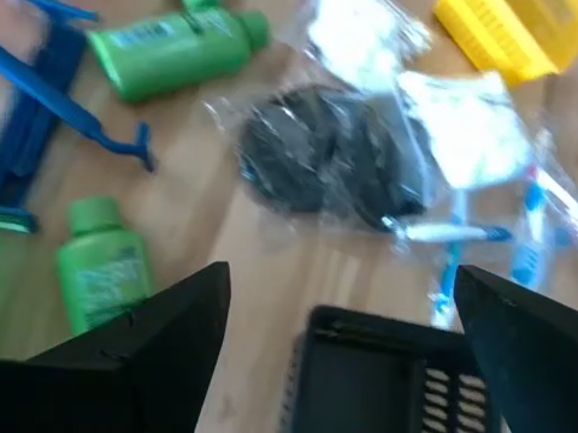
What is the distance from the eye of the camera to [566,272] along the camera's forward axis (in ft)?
0.996

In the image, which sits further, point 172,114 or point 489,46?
point 489,46

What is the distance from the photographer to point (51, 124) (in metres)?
0.206

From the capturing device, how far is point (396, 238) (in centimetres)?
24.7

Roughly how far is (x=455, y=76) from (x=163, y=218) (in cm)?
25.6

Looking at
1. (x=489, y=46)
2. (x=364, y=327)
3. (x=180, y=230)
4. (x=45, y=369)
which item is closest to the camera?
(x=45, y=369)

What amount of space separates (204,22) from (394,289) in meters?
0.199

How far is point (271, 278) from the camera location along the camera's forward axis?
22.9 centimetres

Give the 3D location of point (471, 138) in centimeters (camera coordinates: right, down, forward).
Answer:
(12.2, -5.2, 25.4)

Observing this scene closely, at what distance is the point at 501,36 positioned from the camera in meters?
0.284

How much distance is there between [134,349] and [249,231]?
0.169 metres

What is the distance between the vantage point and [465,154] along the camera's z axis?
252mm

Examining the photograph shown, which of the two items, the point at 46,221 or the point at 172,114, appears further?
the point at 172,114

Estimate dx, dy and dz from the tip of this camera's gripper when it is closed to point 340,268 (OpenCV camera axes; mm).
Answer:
(17, 13, 135)

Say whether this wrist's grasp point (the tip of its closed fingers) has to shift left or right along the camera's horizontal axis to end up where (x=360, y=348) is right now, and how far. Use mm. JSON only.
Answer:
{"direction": "right", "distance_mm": 27}

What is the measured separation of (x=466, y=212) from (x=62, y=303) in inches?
9.86

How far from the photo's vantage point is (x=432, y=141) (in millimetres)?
256

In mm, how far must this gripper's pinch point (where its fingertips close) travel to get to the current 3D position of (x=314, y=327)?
86

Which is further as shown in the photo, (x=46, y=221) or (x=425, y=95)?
(x=425, y=95)

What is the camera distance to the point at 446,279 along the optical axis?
25.9 centimetres

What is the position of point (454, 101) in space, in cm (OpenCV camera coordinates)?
(11.4, -7.9, 26.3)

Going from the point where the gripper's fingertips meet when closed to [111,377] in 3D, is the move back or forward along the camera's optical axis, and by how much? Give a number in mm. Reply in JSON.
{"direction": "back", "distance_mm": 54}

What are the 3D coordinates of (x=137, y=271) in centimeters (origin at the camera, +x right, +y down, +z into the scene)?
(-7.2, 2.6, 19.0)

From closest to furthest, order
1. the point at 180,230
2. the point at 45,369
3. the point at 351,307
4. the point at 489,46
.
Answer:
the point at 45,369, the point at 180,230, the point at 351,307, the point at 489,46

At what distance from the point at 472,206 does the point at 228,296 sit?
8.75 inches

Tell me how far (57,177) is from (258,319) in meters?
0.130

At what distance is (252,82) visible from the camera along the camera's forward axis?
253mm
